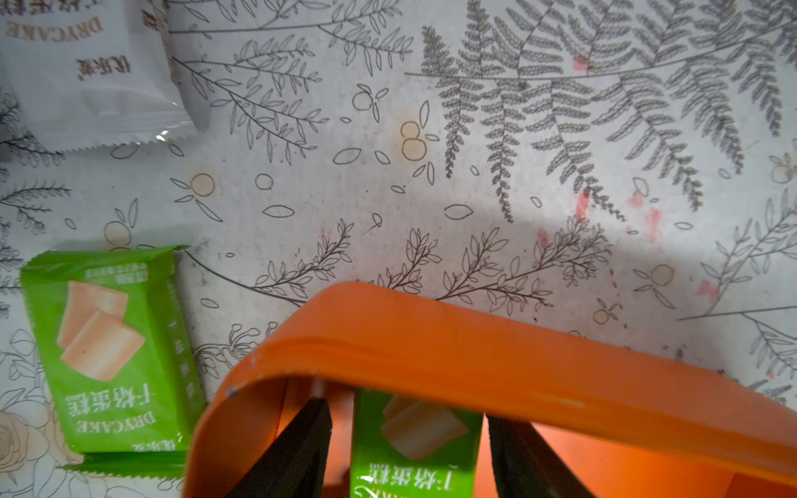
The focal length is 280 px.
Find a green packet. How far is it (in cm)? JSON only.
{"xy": [101, 299], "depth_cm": 9.2}
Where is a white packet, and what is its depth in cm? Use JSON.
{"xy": [84, 52], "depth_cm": 8.6}
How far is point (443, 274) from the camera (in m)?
0.106
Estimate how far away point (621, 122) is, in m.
0.101
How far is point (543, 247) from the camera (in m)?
0.105
